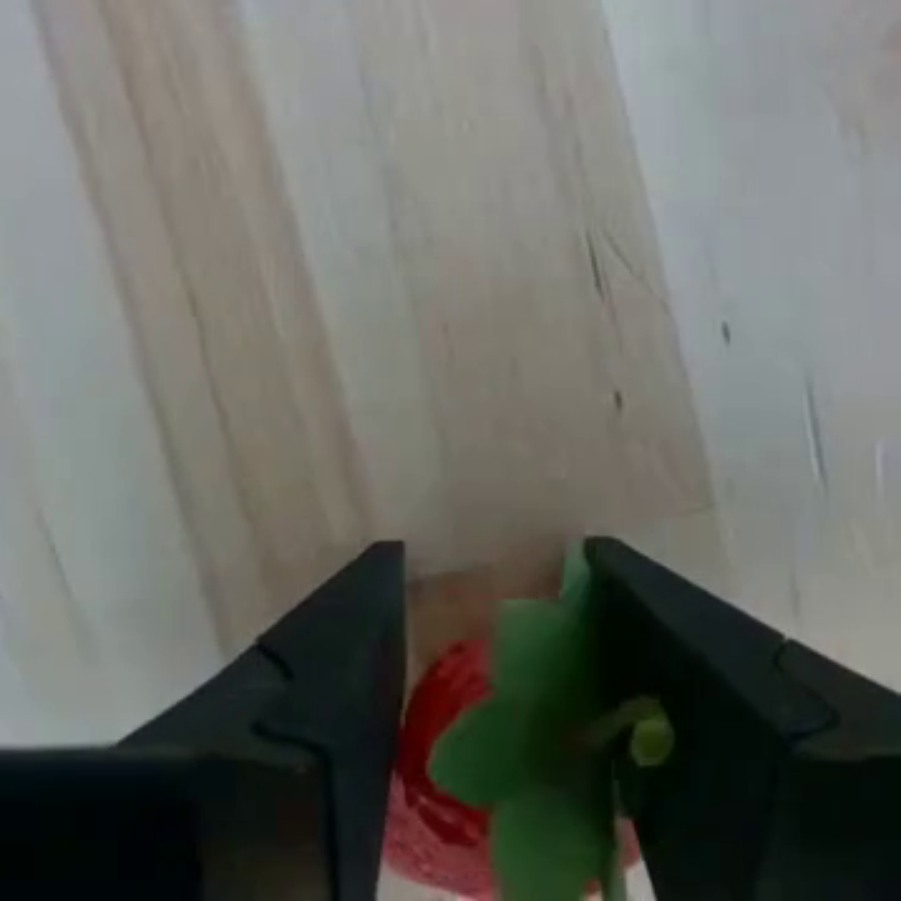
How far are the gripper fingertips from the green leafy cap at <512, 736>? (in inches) Something like 1 inch.
